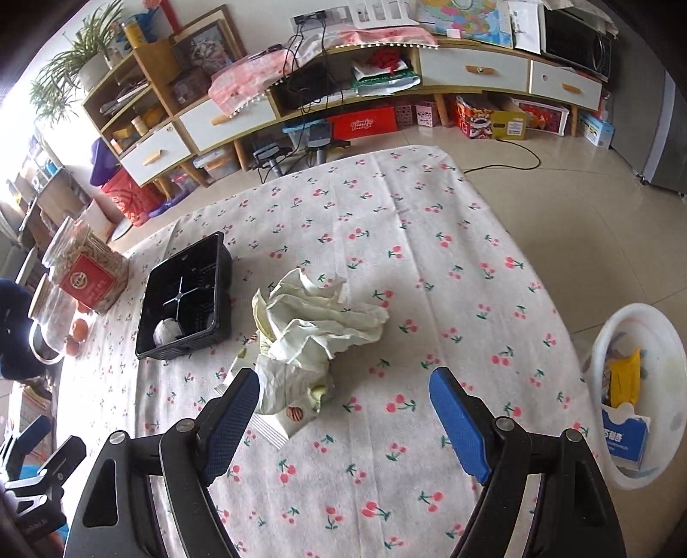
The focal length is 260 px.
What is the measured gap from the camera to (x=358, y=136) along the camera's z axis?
92.9 cm

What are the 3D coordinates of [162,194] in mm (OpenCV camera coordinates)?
(-1001, -592, 1104)

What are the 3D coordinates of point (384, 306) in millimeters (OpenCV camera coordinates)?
(30, 3, 199)

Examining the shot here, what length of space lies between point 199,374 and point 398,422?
0.569ft

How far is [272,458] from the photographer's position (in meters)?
0.160

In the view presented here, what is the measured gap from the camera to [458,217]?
22.9cm

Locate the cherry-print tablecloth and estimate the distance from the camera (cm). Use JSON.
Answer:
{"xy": [429, 266], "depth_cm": 20.4}

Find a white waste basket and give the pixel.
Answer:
(635, 394)

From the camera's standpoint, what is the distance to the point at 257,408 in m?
0.132

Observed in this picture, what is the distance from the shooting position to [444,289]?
0.193m

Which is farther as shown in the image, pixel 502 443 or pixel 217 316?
pixel 217 316

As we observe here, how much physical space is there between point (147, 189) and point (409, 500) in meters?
1.564

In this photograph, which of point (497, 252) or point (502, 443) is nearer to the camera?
point (502, 443)

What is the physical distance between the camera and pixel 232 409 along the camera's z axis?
0.083 meters

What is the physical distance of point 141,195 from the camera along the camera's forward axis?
0.986m

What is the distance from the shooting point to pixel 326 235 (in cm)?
24.6

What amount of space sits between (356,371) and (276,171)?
894mm

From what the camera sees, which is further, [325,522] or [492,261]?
[492,261]

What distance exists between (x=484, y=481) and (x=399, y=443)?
10.3cm
